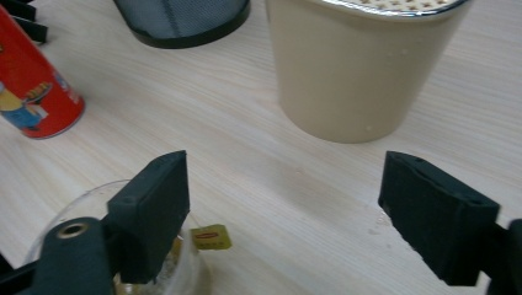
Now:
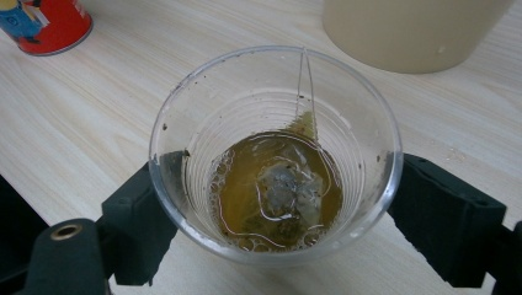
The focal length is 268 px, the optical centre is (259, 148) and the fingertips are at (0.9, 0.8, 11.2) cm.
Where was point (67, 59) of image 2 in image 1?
[62, 141]
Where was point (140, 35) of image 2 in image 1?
[126, 116]
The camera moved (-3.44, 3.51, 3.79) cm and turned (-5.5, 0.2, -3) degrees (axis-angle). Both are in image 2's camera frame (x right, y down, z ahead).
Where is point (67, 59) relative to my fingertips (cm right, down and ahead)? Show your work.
Same point in image 1: (62, 141)
Lens distortion: small
Without the rotation = (62, 141) rotated by (5.5, -0.2, 3) degrees = (60, 105)
Disparity in y = 105 - 59 = 46 px
Pixels from centre = 105 - 148 = -43 px
Depth = (focal length · move down - pixels from centre · move ahead) / disparity = (268 · 3.51 - (-43) · 3.79) / 46 = (940.68 - (-162.97)) / 46 = 1103.65 / 46 = 24.0 cm
Right of the camera ≈ -17.5 cm
Down from the camera ≈ -8.0 cm
From the fingertips = (right, down, depth) - fingertips = (-17.5, -8.0, 24.0) - (0.9, 0.8, 11.2) = (-18.4, -8.8, 12.8) cm
Is that point where the fingertips would close? no
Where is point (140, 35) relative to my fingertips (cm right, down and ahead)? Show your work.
Same point in image 1: (126, 116)
Lens distortion: small
Without the rotation = (126, 116) rotated by (5.5, -0.2, 3) degrees = (125, 82)
Disparity in y = 82 - 35 = 47 px
Pixels from centre = 82 - 148 = -66 px
Depth = (focal length · move down - pixels from centre · move ahead) / disparity = (268 · 3.51 - (-66) · 3.79) / 47 = (940.68 - (-250.14)) / 47 = 1190.82 / 47 = 25.3 cm
Right of the camera = (x - centre x) · depth / focal length = (140 - 259) · 25.3 / 268 = -11.2 cm
Down from the camera = (y - centre y) · depth / focal length = (35 - 148) · 25.3 / 268 = -10.7 cm
From the fingertips = (right, down, depth) - fingertips = (-11.2, -10.7, 25.3) - (0.9, 0.8, 11.2) = (-12.1, -11.5, 14.1) cm
Is that point where the fingertips would close? no
